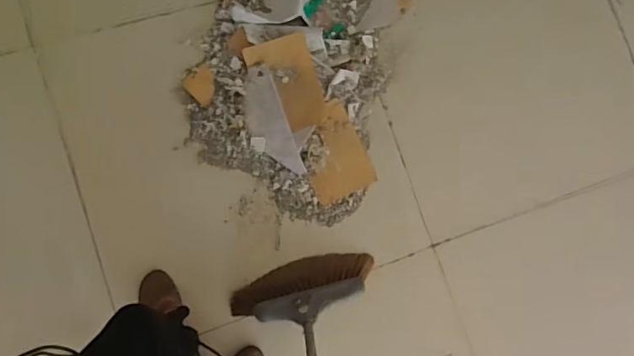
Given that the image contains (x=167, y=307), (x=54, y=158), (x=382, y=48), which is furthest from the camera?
(x=382, y=48)

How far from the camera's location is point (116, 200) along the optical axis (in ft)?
4.177

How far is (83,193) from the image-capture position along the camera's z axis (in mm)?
1252

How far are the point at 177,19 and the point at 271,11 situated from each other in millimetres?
258

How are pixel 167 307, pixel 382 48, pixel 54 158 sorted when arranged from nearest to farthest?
pixel 167 307 → pixel 54 158 → pixel 382 48

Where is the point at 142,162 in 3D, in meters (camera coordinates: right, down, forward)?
(-0.451, -0.041, 1.296)

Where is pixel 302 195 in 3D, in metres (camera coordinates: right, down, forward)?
(-0.037, 0.046, 1.300)

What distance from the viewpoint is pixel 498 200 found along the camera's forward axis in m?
1.347

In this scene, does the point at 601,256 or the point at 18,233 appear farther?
the point at 601,256

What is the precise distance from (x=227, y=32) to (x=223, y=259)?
60.2 centimetres

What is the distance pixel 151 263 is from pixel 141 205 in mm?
151

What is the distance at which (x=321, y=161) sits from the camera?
130.7cm

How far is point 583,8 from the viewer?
1468 mm

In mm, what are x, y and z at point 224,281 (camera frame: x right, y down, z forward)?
(-233, 261, 1262)

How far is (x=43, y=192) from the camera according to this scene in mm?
1202

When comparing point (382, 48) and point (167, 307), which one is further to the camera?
point (382, 48)

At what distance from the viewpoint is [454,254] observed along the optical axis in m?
1.334

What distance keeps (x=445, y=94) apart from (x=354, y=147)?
0.292 m

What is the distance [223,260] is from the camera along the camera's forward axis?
1268 millimetres

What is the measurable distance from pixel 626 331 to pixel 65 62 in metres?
1.702

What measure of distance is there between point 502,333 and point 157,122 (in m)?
1.085

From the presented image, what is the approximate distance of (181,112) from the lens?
1321 millimetres
